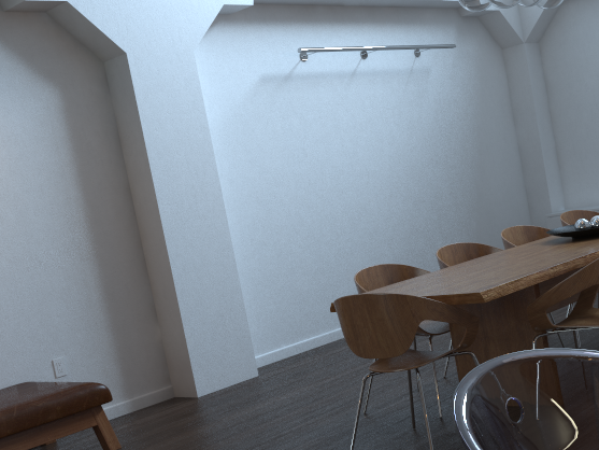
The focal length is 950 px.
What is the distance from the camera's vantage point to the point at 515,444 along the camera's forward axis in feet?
4.52

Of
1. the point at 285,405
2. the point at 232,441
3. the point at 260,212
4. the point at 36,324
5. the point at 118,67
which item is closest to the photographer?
the point at 232,441

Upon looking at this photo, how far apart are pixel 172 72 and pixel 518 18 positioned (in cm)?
482

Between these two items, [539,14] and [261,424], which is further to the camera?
[539,14]

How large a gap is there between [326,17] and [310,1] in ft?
1.09

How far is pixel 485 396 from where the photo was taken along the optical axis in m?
1.36

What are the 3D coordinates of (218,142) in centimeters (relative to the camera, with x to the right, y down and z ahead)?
(-65, -66, 789)

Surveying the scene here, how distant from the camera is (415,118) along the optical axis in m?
9.61

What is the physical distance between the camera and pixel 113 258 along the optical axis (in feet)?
23.3

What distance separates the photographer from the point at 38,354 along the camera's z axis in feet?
21.8

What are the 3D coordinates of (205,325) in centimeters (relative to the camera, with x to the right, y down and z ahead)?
(-70, 76, 722)

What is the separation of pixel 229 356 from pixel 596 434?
6010 millimetres

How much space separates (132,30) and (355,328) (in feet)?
11.7

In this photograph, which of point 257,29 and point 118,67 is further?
point 257,29

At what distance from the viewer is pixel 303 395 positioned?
21.0 ft

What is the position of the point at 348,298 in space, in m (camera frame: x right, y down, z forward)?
(0.23, 0.34, 4.38)

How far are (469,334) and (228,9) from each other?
14.1 feet

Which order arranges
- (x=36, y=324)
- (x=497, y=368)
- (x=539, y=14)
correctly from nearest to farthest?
(x=497, y=368) < (x=36, y=324) < (x=539, y=14)

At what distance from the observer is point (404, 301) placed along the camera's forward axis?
13.9 ft

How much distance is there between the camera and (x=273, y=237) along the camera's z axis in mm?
8168

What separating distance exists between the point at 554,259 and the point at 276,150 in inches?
150

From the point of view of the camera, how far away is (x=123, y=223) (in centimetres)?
720

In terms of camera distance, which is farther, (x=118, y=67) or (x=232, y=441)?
(x=118, y=67)
